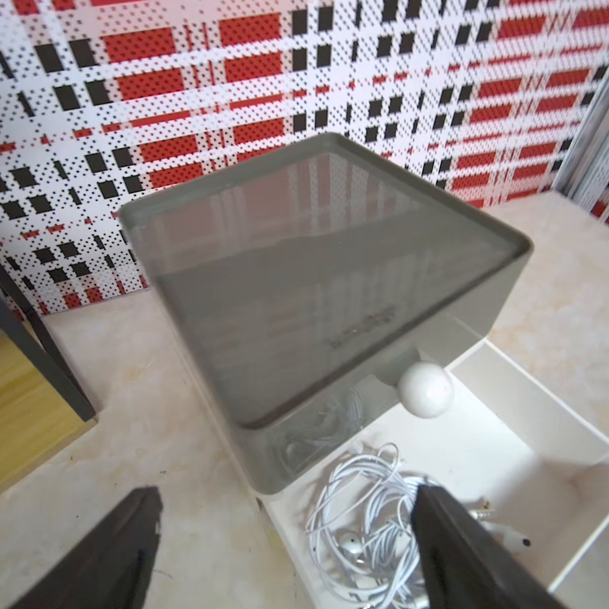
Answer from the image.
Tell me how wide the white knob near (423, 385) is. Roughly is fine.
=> It measures about 3 centimeters.
